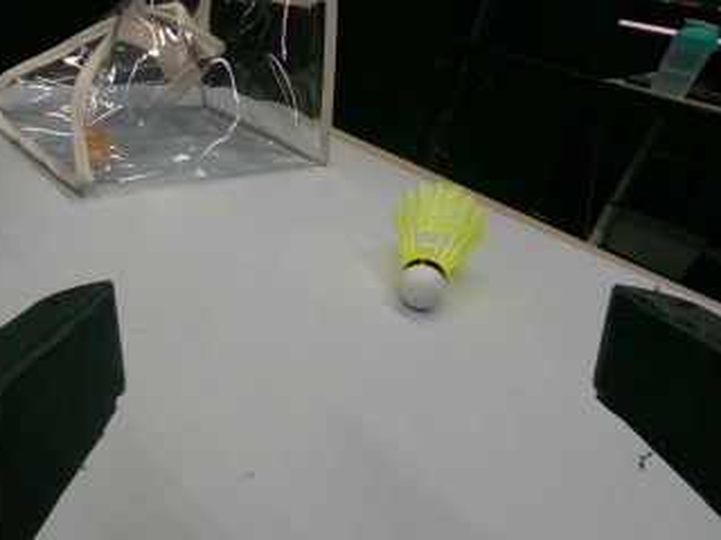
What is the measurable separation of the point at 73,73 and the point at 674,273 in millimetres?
1631

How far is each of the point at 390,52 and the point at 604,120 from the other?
0.771 m

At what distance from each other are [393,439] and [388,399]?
23 mm

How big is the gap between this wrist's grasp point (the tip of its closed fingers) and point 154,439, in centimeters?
11.8

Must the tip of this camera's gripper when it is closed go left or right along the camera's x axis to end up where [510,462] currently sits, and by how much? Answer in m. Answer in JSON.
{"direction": "right", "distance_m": 0.066}

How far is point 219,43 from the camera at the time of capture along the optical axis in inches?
17.69

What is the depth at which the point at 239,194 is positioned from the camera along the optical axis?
391mm

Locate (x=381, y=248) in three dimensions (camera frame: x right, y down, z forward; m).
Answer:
(0.015, -0.016, 0.369)

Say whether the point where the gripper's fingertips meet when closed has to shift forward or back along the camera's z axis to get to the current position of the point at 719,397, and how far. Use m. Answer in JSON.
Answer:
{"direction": "back", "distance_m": 0.041}

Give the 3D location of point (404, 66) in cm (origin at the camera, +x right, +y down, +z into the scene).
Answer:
(16.0, -76.0, 184.1)

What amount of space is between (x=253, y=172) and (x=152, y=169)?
8.9 cm

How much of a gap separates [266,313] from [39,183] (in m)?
0.205

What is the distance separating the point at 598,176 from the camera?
1.761m

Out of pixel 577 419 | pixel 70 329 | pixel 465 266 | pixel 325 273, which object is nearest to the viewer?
pixel 70 329

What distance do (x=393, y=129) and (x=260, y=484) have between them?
6.275ft

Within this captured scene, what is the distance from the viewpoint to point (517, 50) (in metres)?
1.567

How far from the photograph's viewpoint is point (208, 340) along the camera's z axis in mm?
235

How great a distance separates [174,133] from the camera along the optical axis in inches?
18.31

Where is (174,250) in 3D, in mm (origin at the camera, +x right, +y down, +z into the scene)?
(-116, -12, 296)

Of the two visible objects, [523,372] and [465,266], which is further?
[465,266]

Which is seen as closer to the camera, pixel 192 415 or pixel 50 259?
pixel 192 415

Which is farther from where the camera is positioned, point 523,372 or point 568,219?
point 568,219

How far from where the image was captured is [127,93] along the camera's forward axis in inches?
16.73

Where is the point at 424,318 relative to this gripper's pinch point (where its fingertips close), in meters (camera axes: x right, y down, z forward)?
(0.039, 0.023, 0.189)

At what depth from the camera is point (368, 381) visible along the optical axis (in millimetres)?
241

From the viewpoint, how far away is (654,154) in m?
1.464

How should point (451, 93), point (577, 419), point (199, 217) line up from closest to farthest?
point (577, 419) → point (199, 217) → point (451, 93)
